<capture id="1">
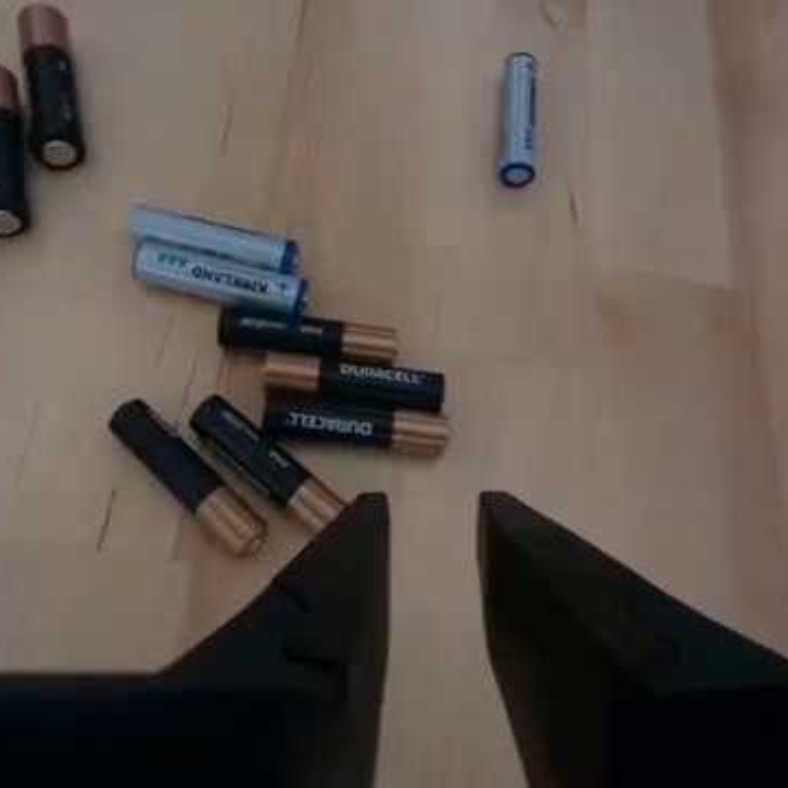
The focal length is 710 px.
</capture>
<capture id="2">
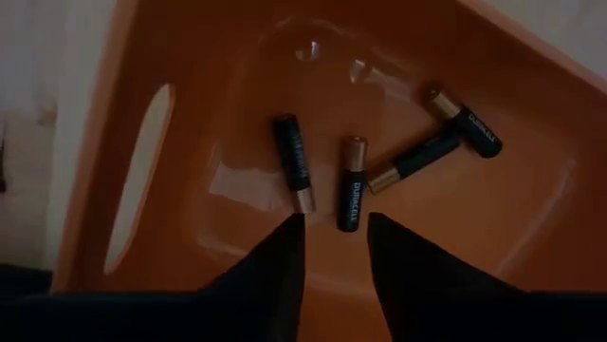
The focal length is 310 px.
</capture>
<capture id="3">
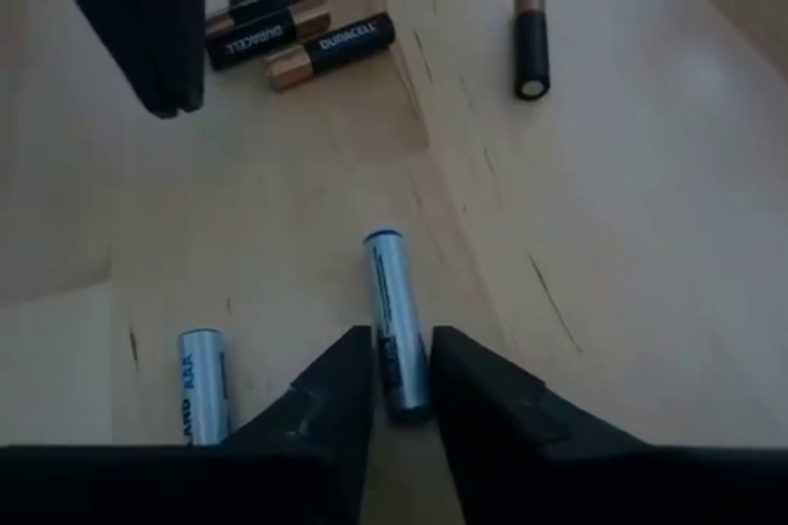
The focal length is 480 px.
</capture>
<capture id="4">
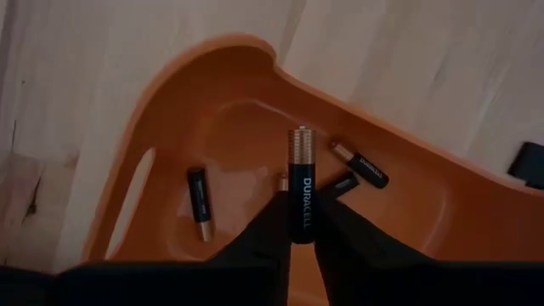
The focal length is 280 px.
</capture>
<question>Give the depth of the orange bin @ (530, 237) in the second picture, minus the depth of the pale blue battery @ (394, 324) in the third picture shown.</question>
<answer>6.3 cm</answer>
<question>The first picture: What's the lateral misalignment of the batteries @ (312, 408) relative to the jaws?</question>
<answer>2.2 cm left</answer>
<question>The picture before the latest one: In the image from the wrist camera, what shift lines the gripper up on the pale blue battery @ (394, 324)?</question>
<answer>0.2 cm left, 0.9 cm up</answer>
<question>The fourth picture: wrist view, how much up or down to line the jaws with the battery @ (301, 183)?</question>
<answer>1.7 cm up</answer>
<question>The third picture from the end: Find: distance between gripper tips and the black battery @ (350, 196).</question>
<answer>3.0 cm</answer>
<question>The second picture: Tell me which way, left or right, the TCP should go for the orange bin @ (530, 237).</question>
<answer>Right</answer>
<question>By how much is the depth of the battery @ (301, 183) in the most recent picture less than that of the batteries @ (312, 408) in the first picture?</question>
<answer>7.5 cm</answer>
